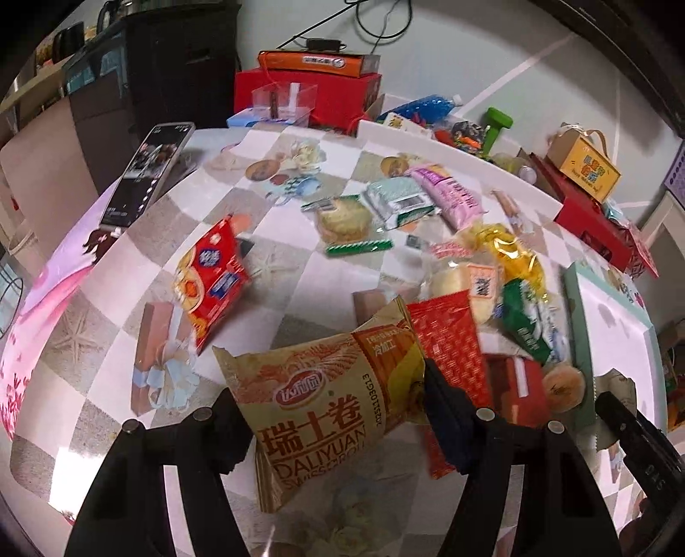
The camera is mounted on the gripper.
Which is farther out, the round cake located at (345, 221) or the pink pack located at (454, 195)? The pink pack, it's more distant.
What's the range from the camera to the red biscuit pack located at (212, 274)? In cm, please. 15.0 cm.
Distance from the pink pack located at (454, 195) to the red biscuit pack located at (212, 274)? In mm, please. It's about 260 mm.
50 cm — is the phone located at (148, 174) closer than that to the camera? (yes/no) Yes.
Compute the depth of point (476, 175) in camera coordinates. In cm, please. It's roughly 36.8 cm from the lens.
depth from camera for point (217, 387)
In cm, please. 15.7 cm.
